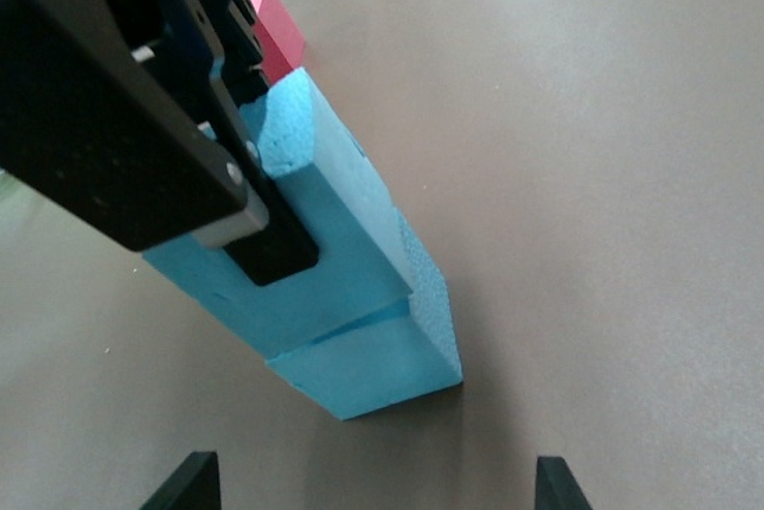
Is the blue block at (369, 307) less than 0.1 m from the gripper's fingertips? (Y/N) Y
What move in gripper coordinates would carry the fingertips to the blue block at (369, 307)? left 0.006 m; up 0.045 m; forward 0.025 m
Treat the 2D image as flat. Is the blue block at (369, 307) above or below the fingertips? above
